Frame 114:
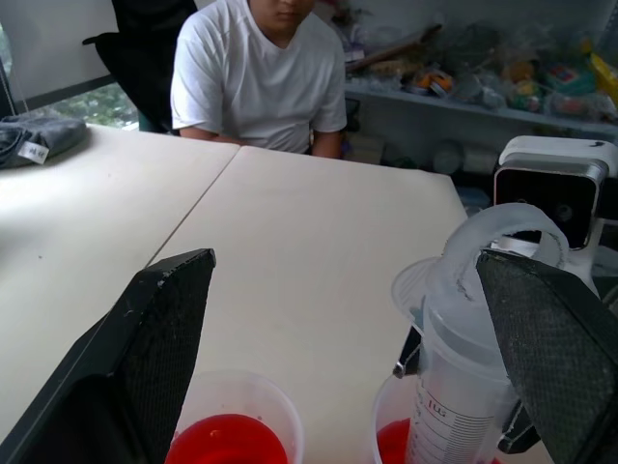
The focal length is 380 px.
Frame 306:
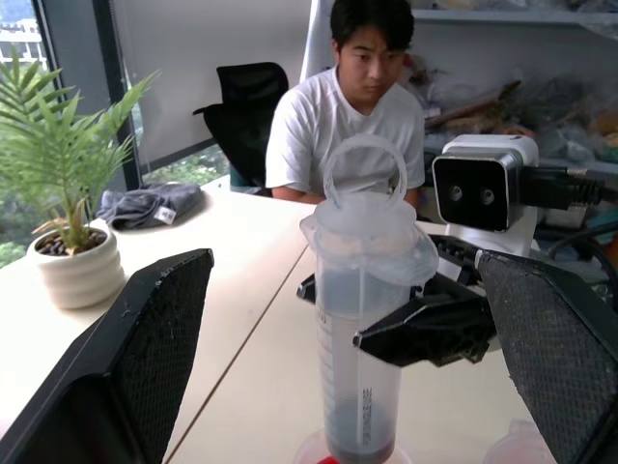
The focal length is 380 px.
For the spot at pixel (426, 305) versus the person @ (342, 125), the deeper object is the person @ (342, 125).
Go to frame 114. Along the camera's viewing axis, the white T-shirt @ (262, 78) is 94.0 cm out.
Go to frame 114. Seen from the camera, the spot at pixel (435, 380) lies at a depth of 15.3 cm.
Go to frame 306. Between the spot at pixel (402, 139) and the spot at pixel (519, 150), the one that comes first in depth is the spot at pixel (519, 150).
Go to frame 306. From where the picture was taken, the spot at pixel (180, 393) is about 7.8 cm away.
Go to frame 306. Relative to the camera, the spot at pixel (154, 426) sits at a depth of 6.8 cm.
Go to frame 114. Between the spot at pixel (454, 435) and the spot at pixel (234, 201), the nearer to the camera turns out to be the spot at pixel (454, 435).
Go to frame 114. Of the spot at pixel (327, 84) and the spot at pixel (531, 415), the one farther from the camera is the spot at pixel (327, 84).
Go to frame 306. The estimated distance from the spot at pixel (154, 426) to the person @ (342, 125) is 99.6 cm.
